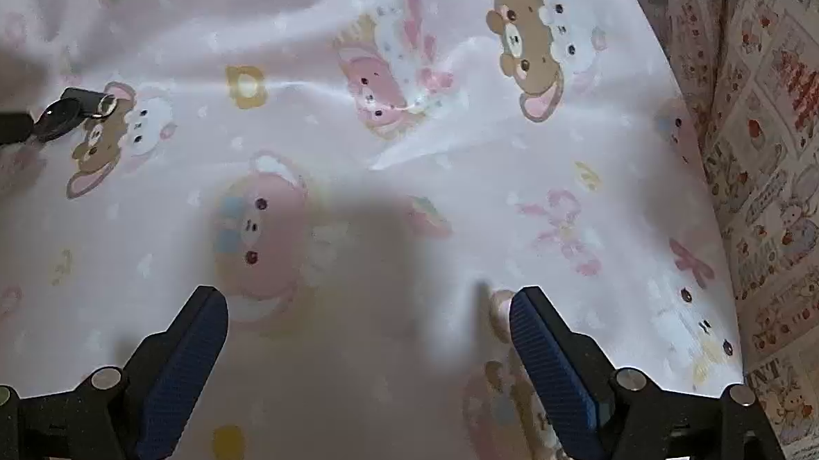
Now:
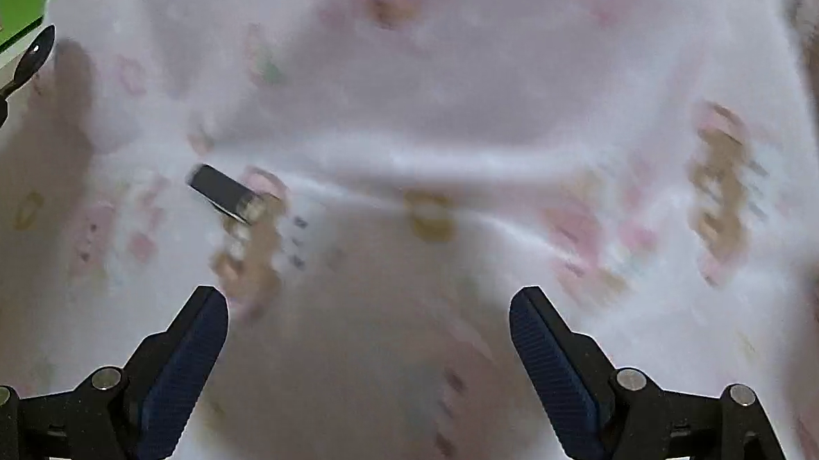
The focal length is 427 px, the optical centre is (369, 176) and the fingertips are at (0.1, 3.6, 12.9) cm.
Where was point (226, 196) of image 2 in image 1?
[87, 105]
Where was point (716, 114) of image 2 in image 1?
out of view
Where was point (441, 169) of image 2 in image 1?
[243, 40]
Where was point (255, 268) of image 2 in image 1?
[105, 149]
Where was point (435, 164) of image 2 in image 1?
[238, 36]
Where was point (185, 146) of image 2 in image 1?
[58, 79]
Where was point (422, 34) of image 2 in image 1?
out of view
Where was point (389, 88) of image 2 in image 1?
out of view
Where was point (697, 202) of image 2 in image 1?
[501, 47]
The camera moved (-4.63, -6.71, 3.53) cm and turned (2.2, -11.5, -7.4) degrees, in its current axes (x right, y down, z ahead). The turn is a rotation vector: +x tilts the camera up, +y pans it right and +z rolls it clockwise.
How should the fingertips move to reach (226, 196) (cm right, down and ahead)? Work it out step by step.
Same point in image 1: (87, 105)
Lens distortion: too large to triangulate
Estimated depth ≈ 22.0 cm
Right of the camera ≈ -7.7 cm
Down from the camera ≈ 1.1 cm
Offset = (right, down, depth) - fingertips = (-7.7, 1.1, 22.0) - (0.1, 3.6, 12.9) = (-7.8, -2.5, 9.1) cm
Would the fingertips close on that exact spot? no
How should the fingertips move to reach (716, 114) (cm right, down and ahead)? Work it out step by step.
Same point in image 1: out of view, so can't triangulate
Estimated depth ≈ 16.0 cm
Right of the camera ≈ 17.4 cm
Down from the camera ≈ -3.1 cm
Offset = (right, down, depth) - fingertips = (17.4, -3.1, 16.0) - (0.1, 3.6, 12.9) = (17.3, -6.7, 3.1) cm
Would the fingertips close on that exact spot? no
